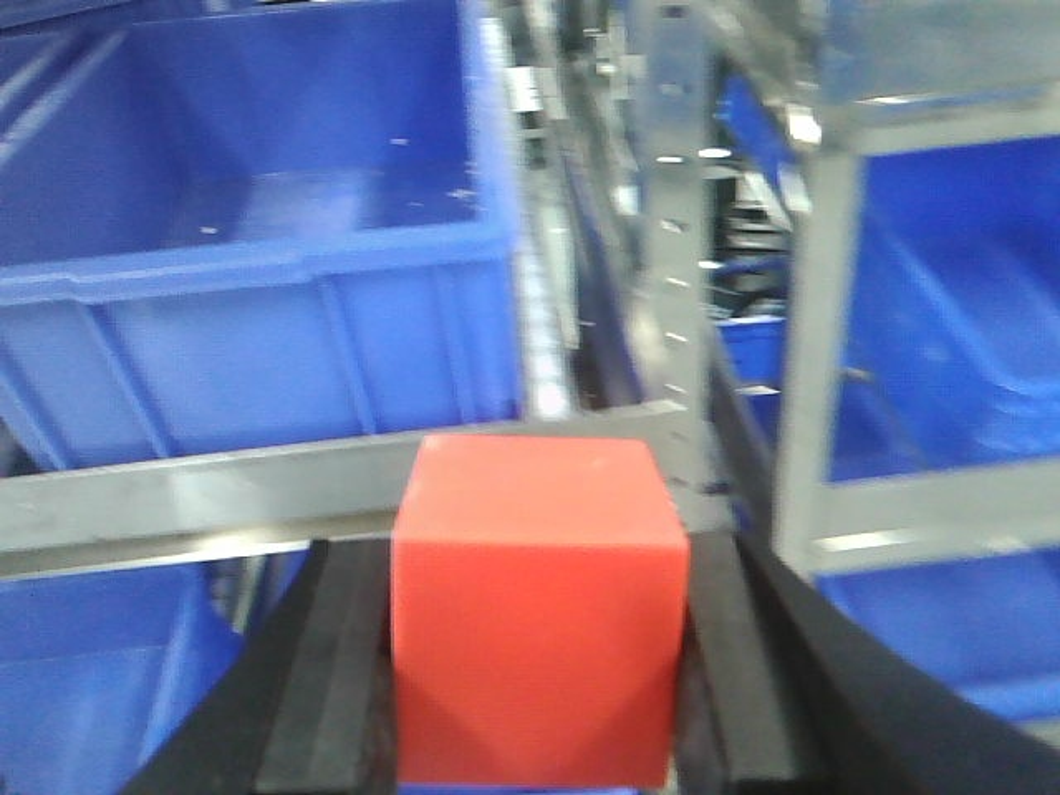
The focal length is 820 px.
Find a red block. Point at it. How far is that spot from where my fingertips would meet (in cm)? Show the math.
Where the fingertips would meet: at (533, 573), depth ≈ 12.0 cm
Red block: at (542, 547), depth ≈ 9.2 cm
Ahead = object depth − fingertip depth = 9.2 − 12.0 = -2.8 cm
Right of the fingertips ≈ 0.1 cm
Down from the fingertips ≈ -1.0 cm
Straight-line distance = √(ahead² + right² + down²) = √((-2.8)² + 0.1² + (-1.0)²) = 3.0 cm
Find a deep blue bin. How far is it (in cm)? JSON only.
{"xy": [259, 216], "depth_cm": 83.4}
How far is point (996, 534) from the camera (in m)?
0.770
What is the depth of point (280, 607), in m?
0.096
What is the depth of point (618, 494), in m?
0.103
